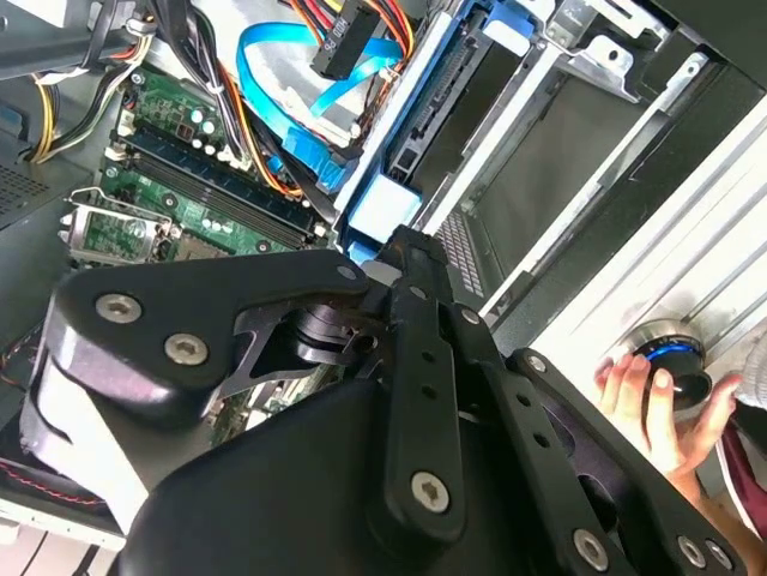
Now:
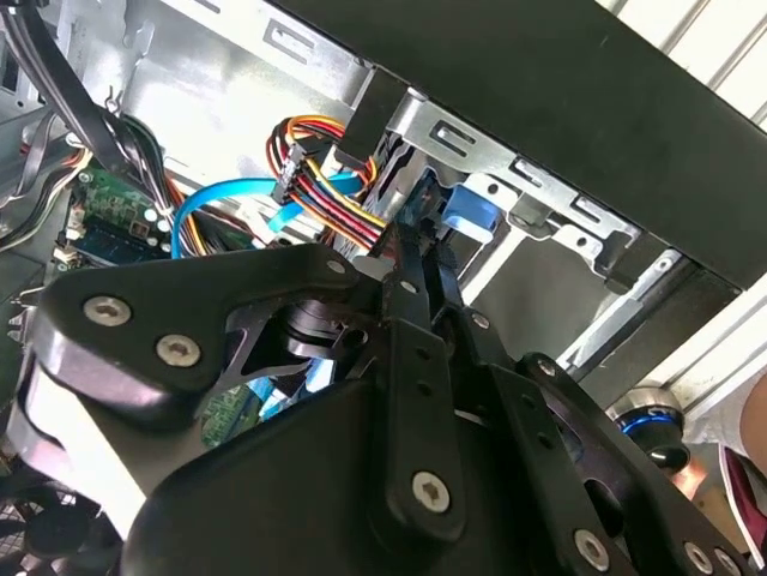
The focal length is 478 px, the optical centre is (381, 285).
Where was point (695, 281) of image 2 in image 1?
[722, 81]
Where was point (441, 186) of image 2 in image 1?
[483, 7]
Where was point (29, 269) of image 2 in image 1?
[79, 176]
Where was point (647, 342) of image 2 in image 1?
[675, 152]
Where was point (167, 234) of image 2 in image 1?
[211, 136]
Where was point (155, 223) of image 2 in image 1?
[200, 125]
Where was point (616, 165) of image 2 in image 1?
out of view
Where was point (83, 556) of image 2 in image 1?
hidden
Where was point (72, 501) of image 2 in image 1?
hidden
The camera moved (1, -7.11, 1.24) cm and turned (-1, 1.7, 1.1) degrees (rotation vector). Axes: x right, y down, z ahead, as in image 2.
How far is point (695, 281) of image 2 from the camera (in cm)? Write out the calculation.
Match in image 1: (722, 81)
Lens distortion: small
Corrected for the turn = (722, 81) rotated by (1, -1.7, -1.1) degrees = (700, 69)
Parallax in y = 69 - 281 = -212 px
Pixels from centre = 69 - 285 = -216 px
Depth = (focal length * move down - pixels from centre * move ahead) / parallax = (478 * (-7.11) - (-216) * 1.24) / (-212) = (-3398.58 - (-267.84)) / (-212) = -3130.74 / (-212) = 14.8 cm
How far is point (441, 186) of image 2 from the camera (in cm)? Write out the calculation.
Match in image 1: (483, 7)
Lens distortion: small
Corrected for the turn = (483, 7) rotated by (1, -1.7, -1.1) degrees = (464, -4)
Parallax in y = -4 - 186 = -190 px
Pixels from centre = -4 - 285 = -289 px
Depth = (focal length * move down - pixels from centre * move ahead) / parallax = (478 * (-7.11) - (-289) * 1.24) / (-190) = (-3398.58 - (-358.36)) / (-190) = -3040.22 / (-190) = 16.0 cm
